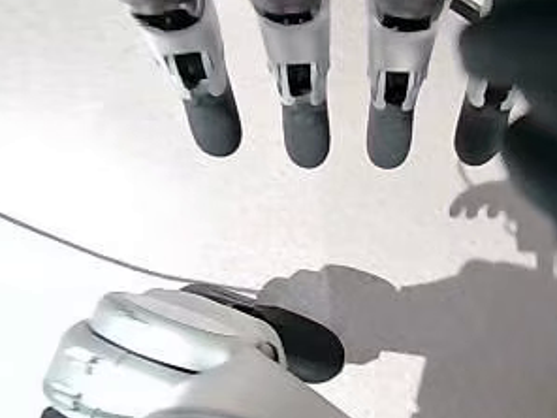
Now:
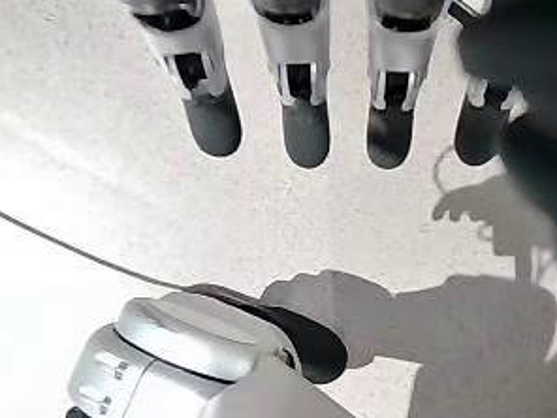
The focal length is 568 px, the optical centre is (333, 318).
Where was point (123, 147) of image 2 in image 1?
[109, 151]
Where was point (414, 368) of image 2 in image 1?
[417, 362]
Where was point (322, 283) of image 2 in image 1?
[318, 280]
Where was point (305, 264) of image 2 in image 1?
[301, 262]
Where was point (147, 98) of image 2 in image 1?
[132, 101]
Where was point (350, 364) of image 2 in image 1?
[348, 361]
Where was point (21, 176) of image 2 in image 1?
[9, 184]
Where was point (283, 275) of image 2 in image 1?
[279, 273]
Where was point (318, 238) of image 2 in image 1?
[312, 235]
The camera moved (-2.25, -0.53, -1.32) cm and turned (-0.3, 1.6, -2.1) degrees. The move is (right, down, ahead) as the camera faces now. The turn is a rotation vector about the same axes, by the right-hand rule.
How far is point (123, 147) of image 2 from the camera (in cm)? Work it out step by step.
Same point in image 1: (109, 151)
Lens distortion: small
With the camera's turn undone = (109, 151) rotated by (0.3, -1.6, 2.1) degrees = (97, 137)
Shift in x = 97 - 123 = -26 px
Pixels from centre = 97 - 333 = -236 px
Depth = (focal length * move right - pixels from centre * move ahead) / shift = (568 * (-2.25) - (-236) * (-1.32)) / (-26) = (-1278 - 311.52) / (-26) = -1589.52 / (-26) = 61.1 cm
